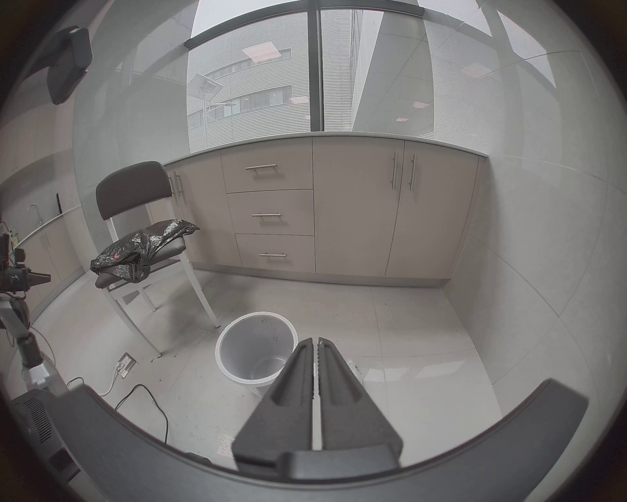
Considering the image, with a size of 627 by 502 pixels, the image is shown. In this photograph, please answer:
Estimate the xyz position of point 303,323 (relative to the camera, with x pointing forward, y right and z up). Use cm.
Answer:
(75.9, -4.5, -34.2)

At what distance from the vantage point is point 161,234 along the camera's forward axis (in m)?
0.509

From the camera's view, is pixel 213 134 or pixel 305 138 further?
pixel 213 134

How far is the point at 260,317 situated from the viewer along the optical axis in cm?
50.6

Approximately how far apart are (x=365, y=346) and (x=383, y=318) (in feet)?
0.620

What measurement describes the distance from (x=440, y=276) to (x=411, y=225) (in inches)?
15.00

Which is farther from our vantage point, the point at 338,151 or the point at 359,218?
the point at 359,218

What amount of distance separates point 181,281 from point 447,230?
1680 millimetres

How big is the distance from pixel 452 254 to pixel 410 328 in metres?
0.444

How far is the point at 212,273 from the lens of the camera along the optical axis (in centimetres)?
113.0

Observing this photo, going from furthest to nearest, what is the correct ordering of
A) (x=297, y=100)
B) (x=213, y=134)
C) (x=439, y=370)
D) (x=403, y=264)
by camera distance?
1. (x=213, y=134)
2. (x=297, y=100)
3. (x=403, y=264)
4. (x=439, y=370)

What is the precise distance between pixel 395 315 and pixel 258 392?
0.693 m

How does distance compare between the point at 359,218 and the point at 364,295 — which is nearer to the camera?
the point at 359,218

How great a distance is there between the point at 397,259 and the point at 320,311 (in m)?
0.471

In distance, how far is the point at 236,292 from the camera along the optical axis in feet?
3.119

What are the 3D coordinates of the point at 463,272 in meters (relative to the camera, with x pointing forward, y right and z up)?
(0.693, 0.780, -0.112)

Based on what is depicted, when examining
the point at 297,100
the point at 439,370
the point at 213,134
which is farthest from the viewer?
the point at 213,134

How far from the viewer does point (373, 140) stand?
57.4 cm

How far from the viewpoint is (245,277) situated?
108.5 centimetres

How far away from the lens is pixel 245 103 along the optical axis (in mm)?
949

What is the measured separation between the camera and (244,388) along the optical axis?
47.3cm

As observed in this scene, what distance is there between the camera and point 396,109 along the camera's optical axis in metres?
0.841

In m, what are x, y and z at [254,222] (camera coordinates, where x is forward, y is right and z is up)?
(0.834, -0.298, 0.148)
